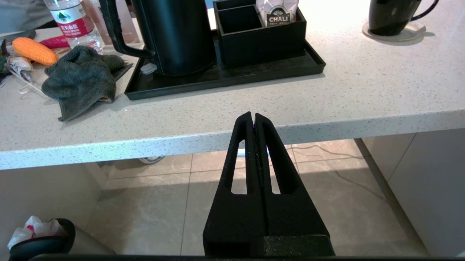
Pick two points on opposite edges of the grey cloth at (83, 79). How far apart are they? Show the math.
Actual span ≈ 15.2 cm
Endpoints: (52, 97), (122, 58)
Apparent span = √((122 - 52)² + (97 - 58)²) = 80 px
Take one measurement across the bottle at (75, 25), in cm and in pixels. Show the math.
Actual span ≈ 6.8 cm
Endpoints: (62, 33), (90, 17)
Apparent span = √((90 - 62)² + (33 - 17)²) = 32 px
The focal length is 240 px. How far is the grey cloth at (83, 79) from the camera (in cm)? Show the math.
Depth = focal length × actual span / apparent span = 240 × 15.2 / 80 = 45.6 cm
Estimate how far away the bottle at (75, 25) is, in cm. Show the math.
Depth = focal length × actual span / apparent span = 240 × 6.8 / 32 = 51.0 cm
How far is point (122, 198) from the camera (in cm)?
132.7
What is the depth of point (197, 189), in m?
1.298
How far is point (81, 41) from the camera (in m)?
0.534
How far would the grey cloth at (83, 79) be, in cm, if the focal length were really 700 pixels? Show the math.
Depth = focal length × actual span / apparent span = 700 × 15.2 / 80 = 133.0 cm
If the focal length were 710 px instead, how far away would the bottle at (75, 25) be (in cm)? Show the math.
Depth = focal length × actual span / apparent span = 710 × 6.8 / 32 = 150.9 cm
